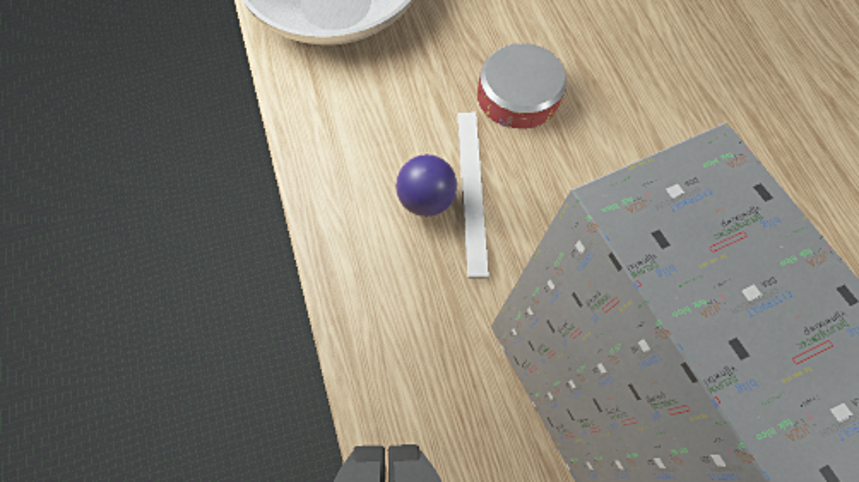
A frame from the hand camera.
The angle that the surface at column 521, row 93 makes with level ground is 0°.
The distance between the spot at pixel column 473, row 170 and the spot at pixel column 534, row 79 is 11 centimetres.
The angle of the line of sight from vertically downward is 25°.
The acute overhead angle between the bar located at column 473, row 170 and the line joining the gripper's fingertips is 89°.
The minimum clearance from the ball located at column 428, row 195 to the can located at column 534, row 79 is 8 centimetres.
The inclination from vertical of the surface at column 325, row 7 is 90°.
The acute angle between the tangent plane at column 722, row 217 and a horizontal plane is 0°.
